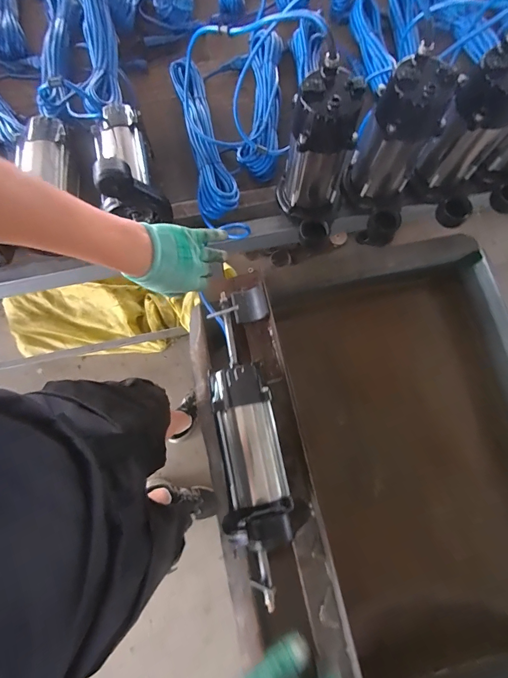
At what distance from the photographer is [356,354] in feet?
2.741

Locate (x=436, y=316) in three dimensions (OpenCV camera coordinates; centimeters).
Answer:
(41.0, -5.2, 77.8)

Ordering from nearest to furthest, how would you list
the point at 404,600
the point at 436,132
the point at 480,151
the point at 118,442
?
the point at 118,442 → the point at 436,132 → the point at 480,151 → the point at 404,600

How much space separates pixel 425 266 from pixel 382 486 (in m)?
0.469

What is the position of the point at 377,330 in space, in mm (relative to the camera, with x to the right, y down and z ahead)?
(294, -20, 821)

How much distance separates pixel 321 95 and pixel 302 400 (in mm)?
610

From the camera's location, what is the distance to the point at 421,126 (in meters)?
0.493

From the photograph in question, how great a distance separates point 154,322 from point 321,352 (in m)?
0.698

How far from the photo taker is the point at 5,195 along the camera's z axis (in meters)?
0.312

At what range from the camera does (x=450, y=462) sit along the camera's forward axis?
2.344ft

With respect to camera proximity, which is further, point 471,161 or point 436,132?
point 471,161

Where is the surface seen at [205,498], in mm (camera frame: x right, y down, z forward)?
(-172, 570, 1237)

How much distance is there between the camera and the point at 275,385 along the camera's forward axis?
58.6 centimetres

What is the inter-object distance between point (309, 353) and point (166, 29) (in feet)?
2.540

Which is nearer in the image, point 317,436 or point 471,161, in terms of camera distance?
point 471,161

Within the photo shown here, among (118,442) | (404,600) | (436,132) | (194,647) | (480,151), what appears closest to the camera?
(118,442)

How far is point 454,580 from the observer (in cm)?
68.0

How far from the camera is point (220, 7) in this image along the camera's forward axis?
2.521ft

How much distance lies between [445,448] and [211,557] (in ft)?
3.193

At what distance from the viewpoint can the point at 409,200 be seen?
664mm

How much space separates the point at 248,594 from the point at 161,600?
0.920 m

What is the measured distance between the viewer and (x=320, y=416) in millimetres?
832

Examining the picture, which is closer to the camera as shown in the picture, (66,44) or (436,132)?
(436,132)
